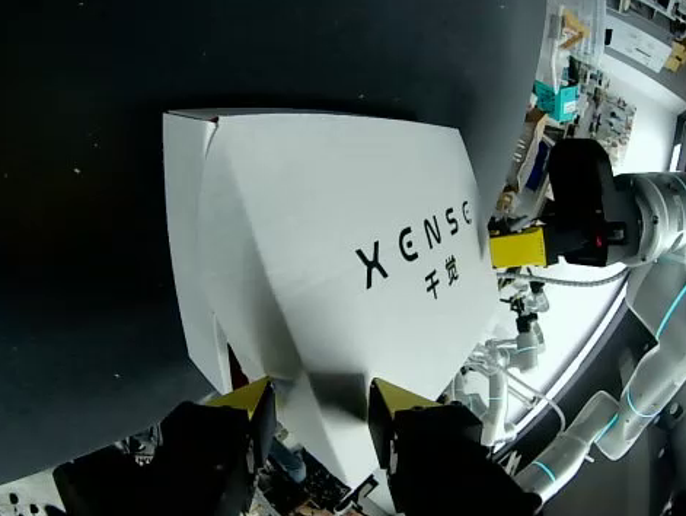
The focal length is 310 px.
<question>What's the camera's distance to the lid at (337, 263) (mm)? A rough figure will do. Don't use digits.</question>
<answer>One hundred one millimetres.</answer>
<question>What's the camera's distance to point (131, 363) (mm)? A rough figure will do. Don't use digits.</question>
<answer>One hundred thirty-four millimetres.</answer>
<question>Which is at a greater distance from the camera, point (388, 188) or point (560, 95)?</question>
<answer>Point (560, 95).</answer>
<question>How much distance separates the camera from point (369, 245) (mm)? A rough figure will do. Don't use digits.</question>
<answer>One hundred thirteen millimetres.</answer>
